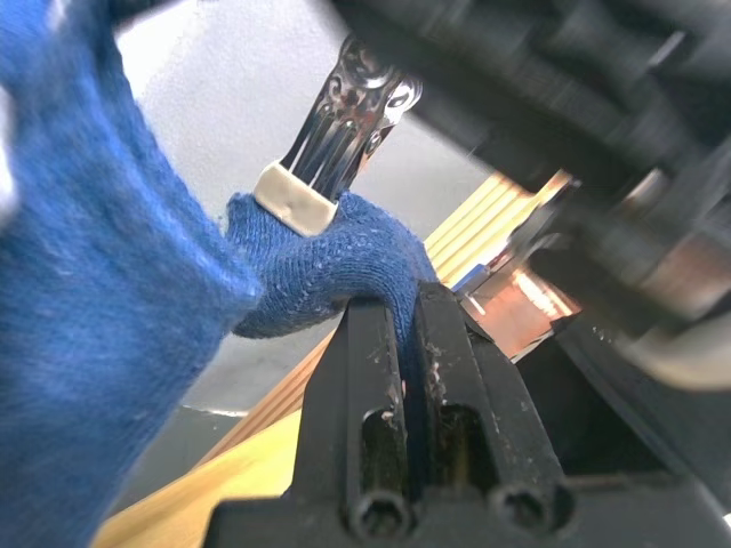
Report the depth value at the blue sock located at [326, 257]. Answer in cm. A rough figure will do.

About 9 centimetres from the camera.

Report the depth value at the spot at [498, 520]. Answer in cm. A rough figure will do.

About 5 centimetres from the camera.

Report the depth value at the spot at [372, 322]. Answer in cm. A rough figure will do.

About 8 centimetres from the camera.

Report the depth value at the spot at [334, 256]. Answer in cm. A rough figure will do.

About 9 centimetres from the camera.

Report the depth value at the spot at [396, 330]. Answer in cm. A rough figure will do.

About 8 centimetres from the camera.

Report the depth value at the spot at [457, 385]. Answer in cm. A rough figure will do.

About 7 centimetres from the camera.

